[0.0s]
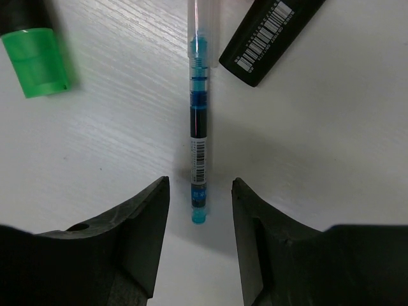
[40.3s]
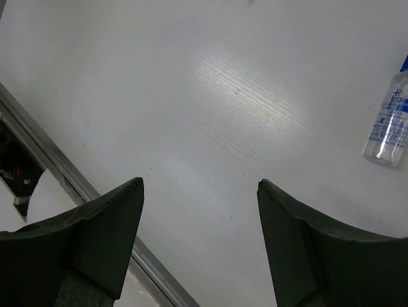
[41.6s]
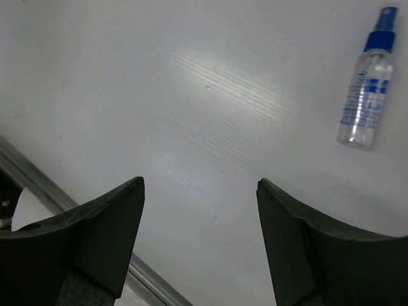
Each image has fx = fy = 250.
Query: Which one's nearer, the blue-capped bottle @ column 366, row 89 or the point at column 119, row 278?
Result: The point at column 119, row 278.
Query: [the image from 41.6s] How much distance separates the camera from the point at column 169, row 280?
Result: 0.368 m.
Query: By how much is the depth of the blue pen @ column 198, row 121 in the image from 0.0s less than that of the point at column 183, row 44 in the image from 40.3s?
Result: 0.226 m.
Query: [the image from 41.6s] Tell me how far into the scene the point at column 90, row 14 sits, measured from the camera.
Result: 0.386 m.
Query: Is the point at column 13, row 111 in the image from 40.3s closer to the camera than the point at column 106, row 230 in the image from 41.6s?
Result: Nope.
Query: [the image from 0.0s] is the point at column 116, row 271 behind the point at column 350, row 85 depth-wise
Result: Nope.
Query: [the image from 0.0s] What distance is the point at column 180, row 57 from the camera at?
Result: 0.134 m.
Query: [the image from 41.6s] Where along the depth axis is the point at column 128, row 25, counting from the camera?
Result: 0.359 m.
